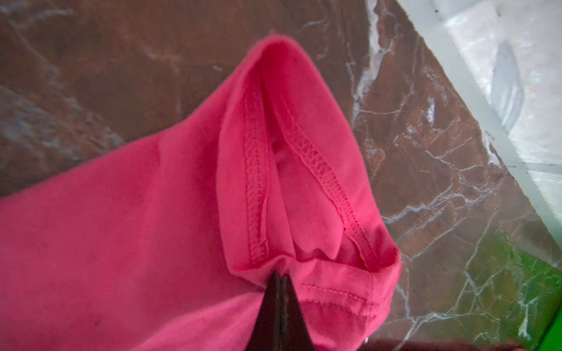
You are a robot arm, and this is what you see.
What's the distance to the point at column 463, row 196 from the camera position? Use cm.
Close to 14.5 centimeters.
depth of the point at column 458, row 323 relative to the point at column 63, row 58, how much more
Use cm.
The point at column 458, row 323 is farther by 12.2 centimeters.
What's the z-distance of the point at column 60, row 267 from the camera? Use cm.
About 6.5 centimeters.
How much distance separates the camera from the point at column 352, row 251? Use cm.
10.9 centimeters or so.
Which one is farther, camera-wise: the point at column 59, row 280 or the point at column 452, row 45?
The point at column 452, row 45 sits farther back.
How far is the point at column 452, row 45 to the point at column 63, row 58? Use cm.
Just about 21.0 centimeters.
